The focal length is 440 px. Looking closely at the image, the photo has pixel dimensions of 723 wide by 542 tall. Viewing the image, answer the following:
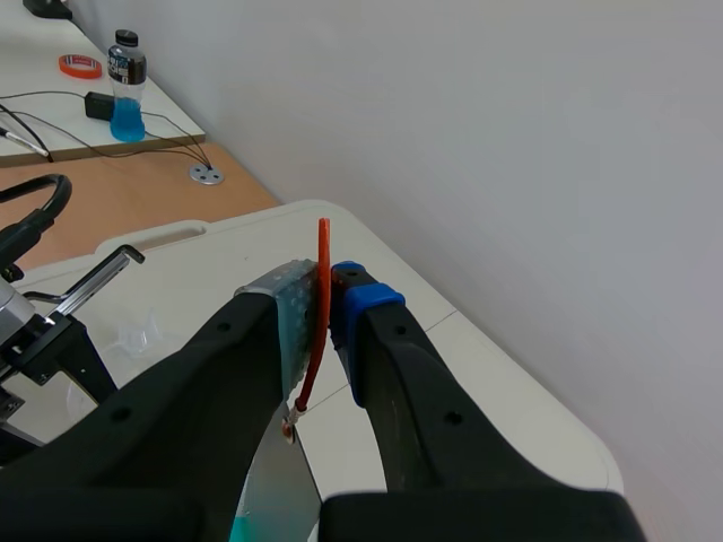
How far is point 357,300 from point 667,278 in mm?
573

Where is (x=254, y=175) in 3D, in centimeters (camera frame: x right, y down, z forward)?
(-26.5, -21.7, 103.4)

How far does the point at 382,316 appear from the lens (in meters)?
0.10

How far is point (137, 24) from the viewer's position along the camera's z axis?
3.803ft

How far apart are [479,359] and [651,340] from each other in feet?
0.76

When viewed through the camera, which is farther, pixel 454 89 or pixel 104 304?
pixel 454 89

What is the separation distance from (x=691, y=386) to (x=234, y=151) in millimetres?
987

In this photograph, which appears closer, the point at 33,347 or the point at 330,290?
the point at 330,290

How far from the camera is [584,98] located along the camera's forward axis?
53.9cm

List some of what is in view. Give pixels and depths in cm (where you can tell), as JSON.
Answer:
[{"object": "plate", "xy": [280, 487]}, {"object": "orange handle", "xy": [322, 305], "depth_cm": 12.2}]

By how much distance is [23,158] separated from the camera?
82.2cm

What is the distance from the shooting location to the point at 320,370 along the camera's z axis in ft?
1.52

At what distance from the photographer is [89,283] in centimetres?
23.2

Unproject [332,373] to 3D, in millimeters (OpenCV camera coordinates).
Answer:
(-37, 111, 467)

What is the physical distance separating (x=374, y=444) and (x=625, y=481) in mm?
472

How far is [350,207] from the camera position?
864 millimetres

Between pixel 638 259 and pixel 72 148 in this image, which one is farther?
pixel 72 148

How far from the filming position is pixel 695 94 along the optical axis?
468 mm
